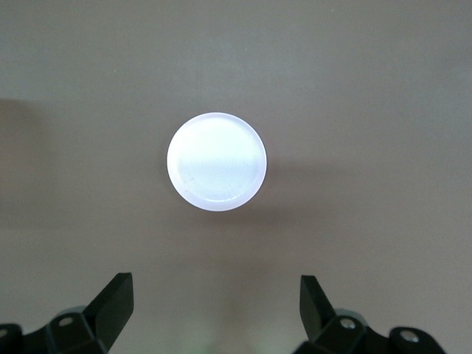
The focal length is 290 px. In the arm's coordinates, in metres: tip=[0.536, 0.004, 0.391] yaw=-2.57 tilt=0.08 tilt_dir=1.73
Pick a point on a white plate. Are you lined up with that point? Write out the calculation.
White plate: at (215, 161)
Spot straight below the gripper: (236, 170)
Error right in the image ≈ -0.040 m
Error up in the image ≈ 0.017 m
Image right, in the arm's axes = (cos(yaw), sin(yaw)) = (cos(-2.57), sin(-2.57)) = (-0.841, -0.541)
Image up, in the arm's axes = (-sin(yaw), cos(yaw)) = (0.541, -0.841)
Move = error right * image right + error up * image up = -0.040 * (-0.841, -0.541) + 0.017 * (0.541, -0.841) = (0.043, 0.007) m
New position = tip + move = (0.536, 0.004) + (0.043, 0.007) = (0.579, 0.011) m
Distance to move = sqrt(0.043^2 + 0.007^2) = 0.044 m
Lined up (within 0.02 m)? 0.044 >= 0.02, so no
